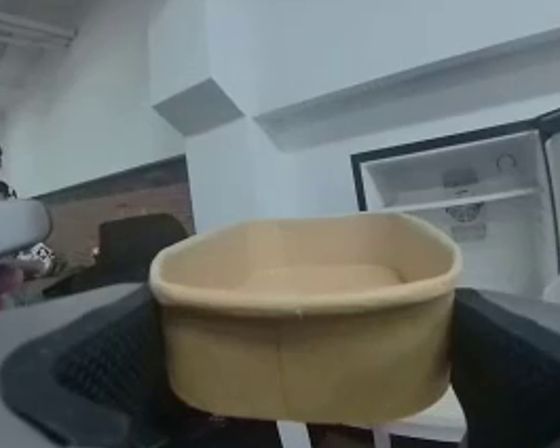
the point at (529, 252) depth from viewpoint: 65.1 cm
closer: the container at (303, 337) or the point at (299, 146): The container at (303, 337)
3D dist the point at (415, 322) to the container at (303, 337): 2.6 cm
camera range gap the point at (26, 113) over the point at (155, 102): 206.4 cm
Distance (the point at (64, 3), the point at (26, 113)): 177.0 cm
